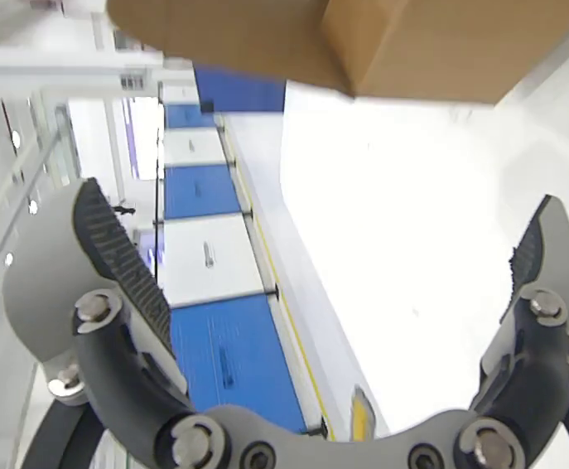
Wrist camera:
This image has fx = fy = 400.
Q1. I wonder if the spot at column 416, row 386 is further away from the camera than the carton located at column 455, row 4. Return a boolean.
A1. True

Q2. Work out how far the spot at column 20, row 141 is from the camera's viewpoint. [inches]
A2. 310.5 in

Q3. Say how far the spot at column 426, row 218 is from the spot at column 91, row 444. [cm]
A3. 25.8 cm

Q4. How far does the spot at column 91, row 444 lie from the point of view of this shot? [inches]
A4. 3.4 in

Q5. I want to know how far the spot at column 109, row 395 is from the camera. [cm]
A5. 7.4 cm

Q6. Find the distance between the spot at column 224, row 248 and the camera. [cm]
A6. 450.8 cm

